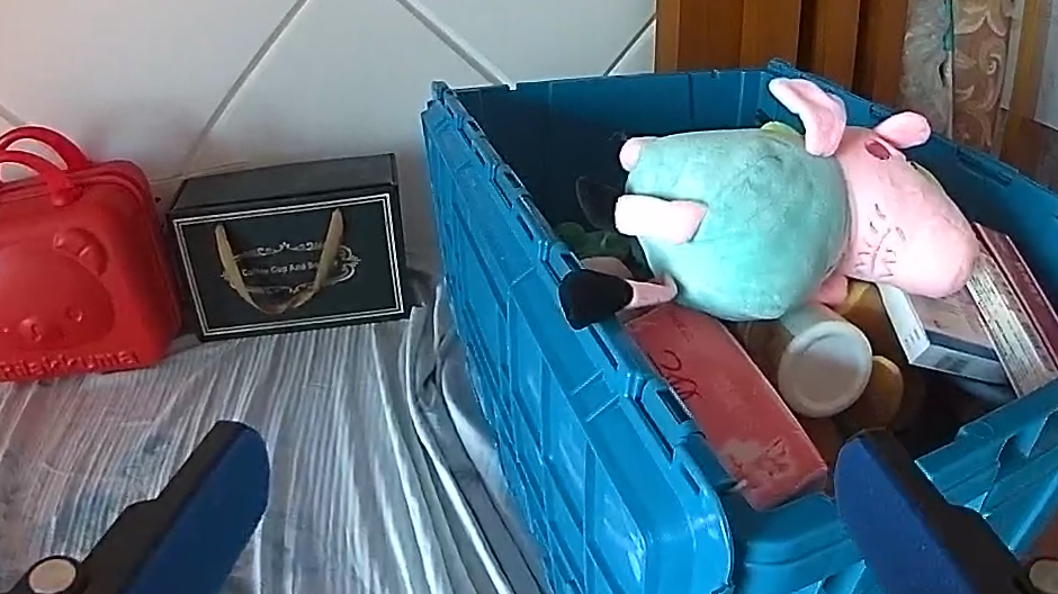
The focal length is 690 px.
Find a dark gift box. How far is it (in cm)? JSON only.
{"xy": [292, 253], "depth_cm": 74.6}
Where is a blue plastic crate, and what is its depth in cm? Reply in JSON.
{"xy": [607, 461], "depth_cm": 24.3}
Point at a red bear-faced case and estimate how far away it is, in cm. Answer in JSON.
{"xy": [50, 259], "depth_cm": 59.2}
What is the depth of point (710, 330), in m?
0.301
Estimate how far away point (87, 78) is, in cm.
70.1
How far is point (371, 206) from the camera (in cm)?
75.0
